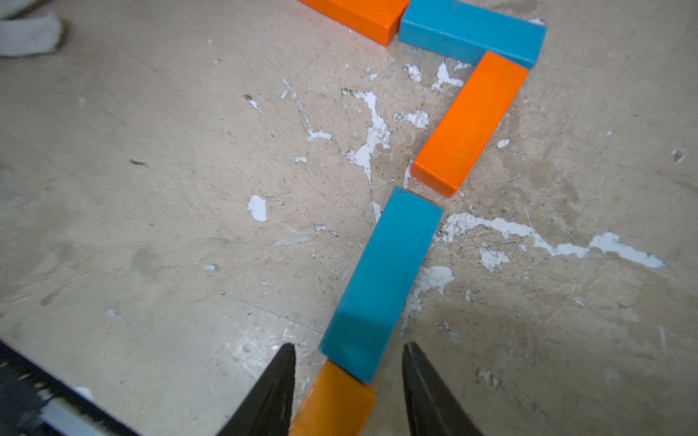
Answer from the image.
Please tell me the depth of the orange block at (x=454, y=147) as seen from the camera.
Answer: ~0.141 m
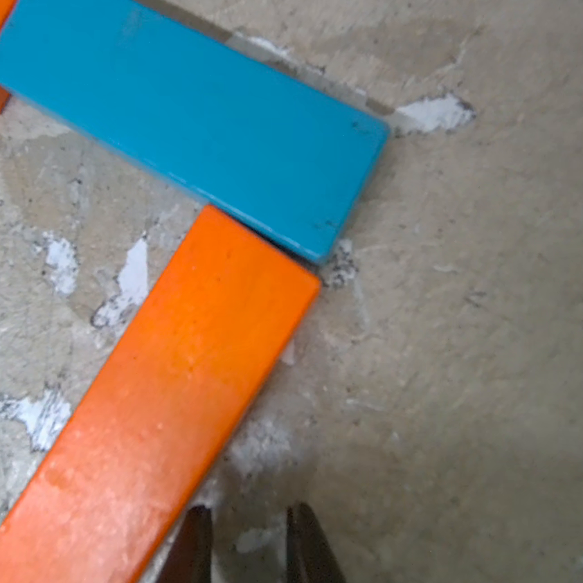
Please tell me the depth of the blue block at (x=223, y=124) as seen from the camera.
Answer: ~0.097 m
